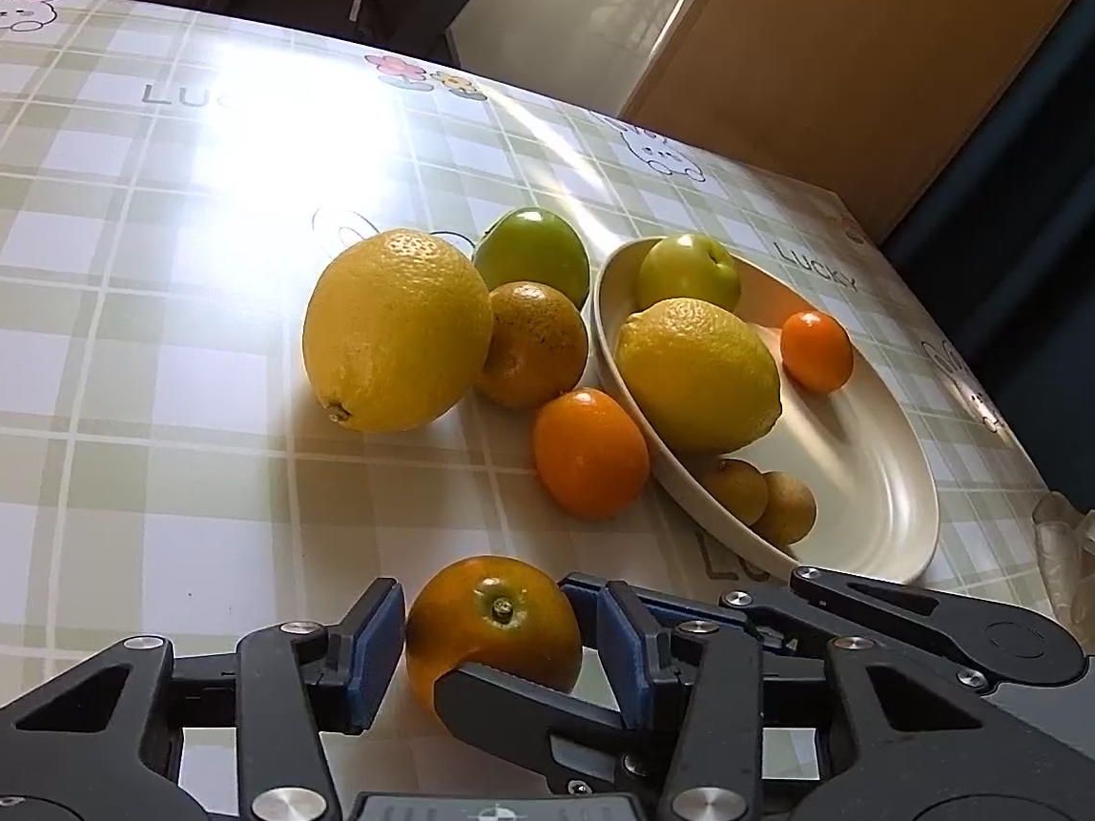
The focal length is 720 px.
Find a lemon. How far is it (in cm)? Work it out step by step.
Location: (399, 310)
Edges: (397, 230), (397, 430)
Size in pixels = 430 - 230 = 200 px
Physical size ≈ 5.6 cm
Distance from the camera = focal length · physical size / size in pixels = 720 · 5.6 / 200 = 20.2 cm
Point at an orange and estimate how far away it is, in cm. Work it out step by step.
Location: (589, 448)
Edges: (548, 404), (628, 503)
Size in pixels = √((628 - 548)² + (503 - 404)²) = 127 px
Physical size ≈ 3.9 cm
Distance from the camera = focal length · physical size / size in pixels = 720 · 3.9 / 127 = 22.1 cm
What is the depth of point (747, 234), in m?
0.453
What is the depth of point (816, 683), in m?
0.090
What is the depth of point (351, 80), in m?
0.367
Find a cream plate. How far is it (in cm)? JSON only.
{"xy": [849, 443], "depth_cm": 32.5}
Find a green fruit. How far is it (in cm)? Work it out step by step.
Location: (531, 246)
Edges: (482, 241), (589, 264)
Size in pixels = √((589 - 482)² + (264 - 241)²) = 109 px
Physical size ≈ 4.1 cm
Distance from the camera = focal length · physical size / size in pixels = 720 · 4.1 / 109 = 27.1 cm
